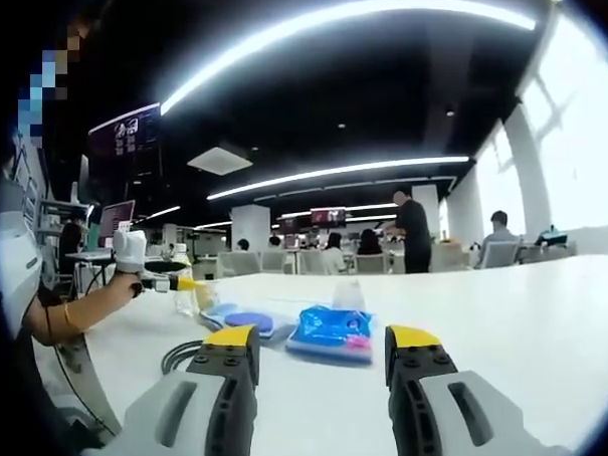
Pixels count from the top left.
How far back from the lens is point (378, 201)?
That's 5.21 m.
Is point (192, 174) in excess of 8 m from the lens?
Nope
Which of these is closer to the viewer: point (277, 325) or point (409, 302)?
Point (277, 325) is nearer.
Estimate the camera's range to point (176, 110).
The camera is 2.40 m from point (176, 110).
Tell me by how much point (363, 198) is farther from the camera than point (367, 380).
About 5.09 m.
